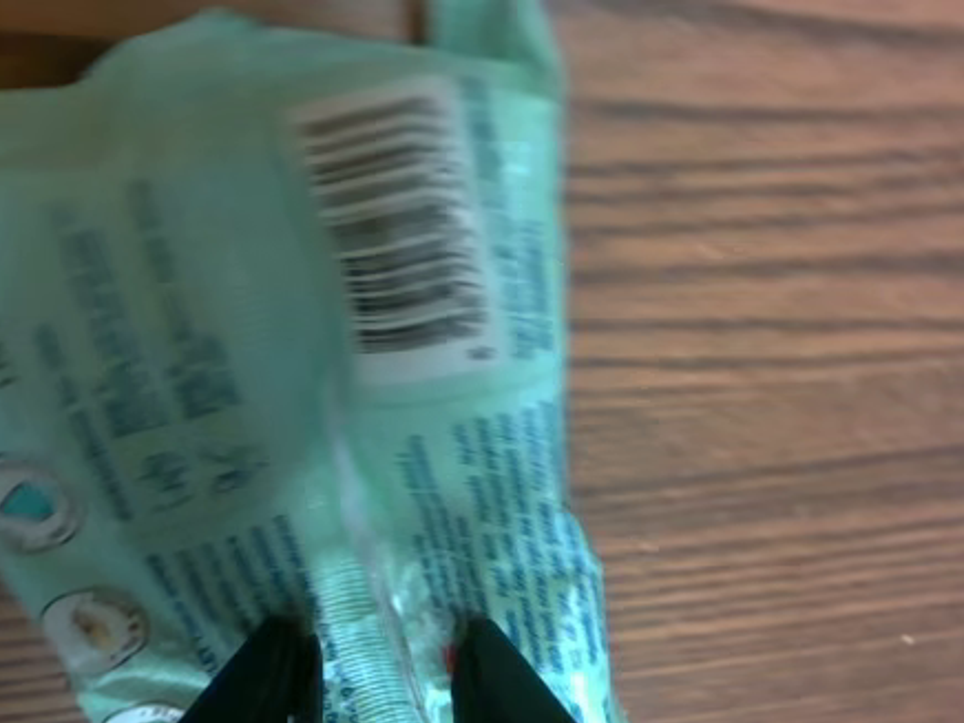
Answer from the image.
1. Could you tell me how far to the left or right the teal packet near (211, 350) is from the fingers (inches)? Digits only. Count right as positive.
-0.8
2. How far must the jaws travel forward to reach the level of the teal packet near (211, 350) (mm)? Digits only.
14
